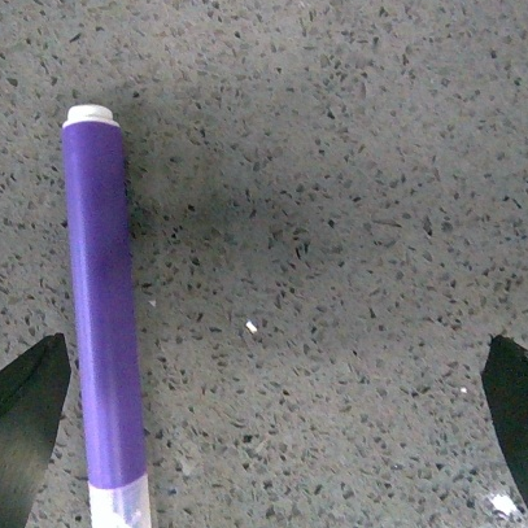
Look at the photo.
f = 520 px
> Which direction and how far sideways to align the fingertips with the purple pen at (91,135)? Report lengths in mm. Use a full sentence.
With respect to the gripper tips, the lateral displacement of the purple pen is 43 millimeters to the left.
> How far must the jaws travel forward to reach the level of the purple pen? Report lengths in mm. Use a full sentence.
The fingertips would draw even with the purple pen after a forward move of 53 millimeters.
